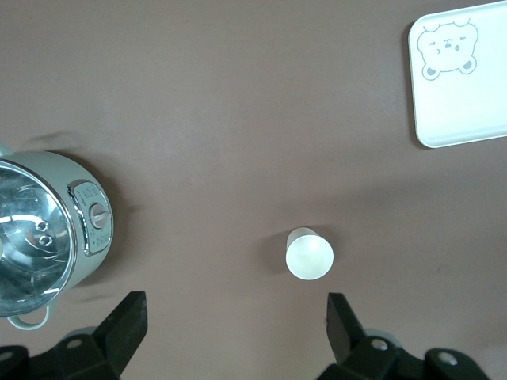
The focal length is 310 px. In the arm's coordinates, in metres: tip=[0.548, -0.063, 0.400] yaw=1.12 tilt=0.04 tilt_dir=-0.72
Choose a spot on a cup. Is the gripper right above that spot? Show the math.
Cup: pixel (309, 257)
Spot straight below the gripper: (252, 199)
Gap right in the image ≈ 0.090 m
Gap up in the image ≈ -0.083 m
Image right, in the arm's axes = (cos(yaw), sin(yaw)) = (cos(1.12), sin(1.12)) = (0.436, 0.900)
Image up, in the arm's axes = (-sin(yaw), cos(yaw)) = (-0.900, 0.436)
Move = gap right · image right + gap up · image up = 0.090 · (0.436, 0.900) + (-0.083) · (-0.900, 0.436) = (0.114, 0.045) m
Goal = tip + move = (0.548, -0.063) + (0.114, 0.045) = (0.662, -0.018) m
Distance to move = √(0.114² + 0.045²) = 0.123 m
Lined up (within 0.02 m)? 0.123 ≥ 0.02, so no
